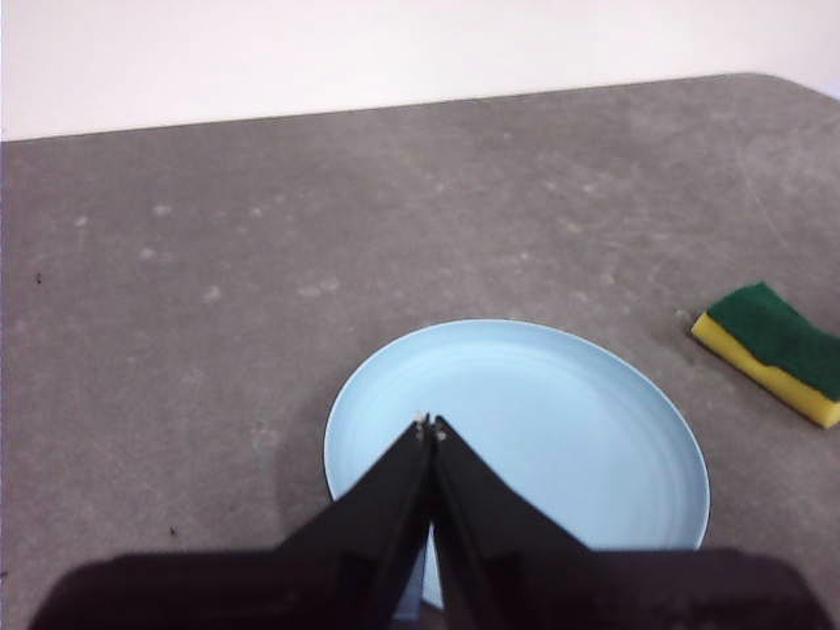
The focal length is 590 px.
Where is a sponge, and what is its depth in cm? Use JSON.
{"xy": [754, 328], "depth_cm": 41.0}
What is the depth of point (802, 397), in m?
0.381
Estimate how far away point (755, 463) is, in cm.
35.6
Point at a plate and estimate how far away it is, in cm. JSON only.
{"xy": [575, 429], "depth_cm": 36.2}
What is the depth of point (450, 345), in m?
0.398
